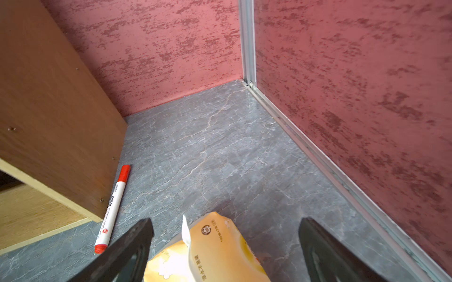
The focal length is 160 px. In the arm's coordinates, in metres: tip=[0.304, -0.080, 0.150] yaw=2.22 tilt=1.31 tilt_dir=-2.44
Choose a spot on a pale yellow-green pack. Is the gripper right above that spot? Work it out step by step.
Pale yellow-green pack: at (215, 256)
Going straight down, the gripper lands at: (242, 270)
Offset right in the picture ≈ -0.026 m
Offset up in the picture ≈ 0.010 m
Picture right, in the arm's axes = (cos(yaw), sin(yaw)) = (cos(2.22), sin(2.22)) = (-0.605, 0.797)
Picture up, in the arm's axes = (-sin(yaw), cos(yaw)) = (-0.797, -0.605)
Move = offset right × picture right + offset up × picture up = -0.026 × (-0.605, 0.797) + 0.010 × (-0.797, -0.605) = (0.008, -0.027) m
Goal = tip + move = (0.304, -0.080) + (0.008, -0.027) = (0.312, -0.107) m
Distance to move = √(0.008² + (-0.027)²) = 0.028 m
Lined up (within 0.02 m)? 0.028 ≥ 0.02, so no
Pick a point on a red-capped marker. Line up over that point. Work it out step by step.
Red-capped marker: at (102, 241)
Going straight down, the gripper lands at: (242, 270)
Offset right in the picture ≈ -0.201 m
Offset up in the picture ≈ 0.040 m
Picture right, in the arm's axes = (cos(yaw), sin(yaw)) = (cos(2.22), sin(2.22)) = (-0.605, 0.797)
Picture up, in the arm's axes = (-sin(yaw), cos(yaw)) = (-0.797, -0.605)
Move = offset right × picture right + offset up × picture up = -0.201 × (-0.605, 0.797) + 0.040 × (-0.797, -0.605) = (0.090, -0.184) m
Goal = tip + move = (0.304, -0.080) + (0.090, -0.184) = (0.394, -0.264) m
Distance to move = √(0.090² + (-0.184)²) = 0.205 m
Lined up before the move (within 0.02 m)? 0.205 ≥ 0.02, so no
